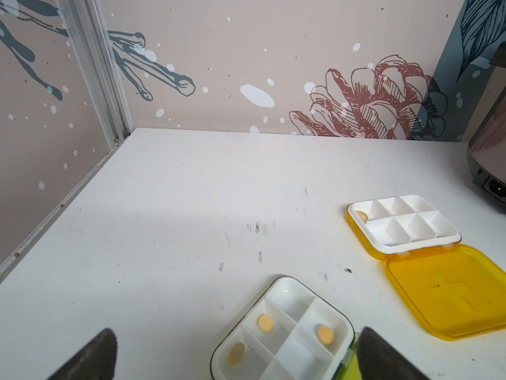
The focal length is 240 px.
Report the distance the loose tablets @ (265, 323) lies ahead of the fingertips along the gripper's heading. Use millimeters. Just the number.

64

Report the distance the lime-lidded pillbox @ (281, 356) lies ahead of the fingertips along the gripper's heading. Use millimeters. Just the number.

43

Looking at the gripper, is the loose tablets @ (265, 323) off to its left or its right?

right

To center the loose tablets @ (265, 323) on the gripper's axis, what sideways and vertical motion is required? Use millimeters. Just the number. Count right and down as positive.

[24, 74]

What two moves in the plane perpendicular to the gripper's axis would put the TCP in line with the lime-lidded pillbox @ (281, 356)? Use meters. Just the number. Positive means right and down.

[0.033, 0.080]

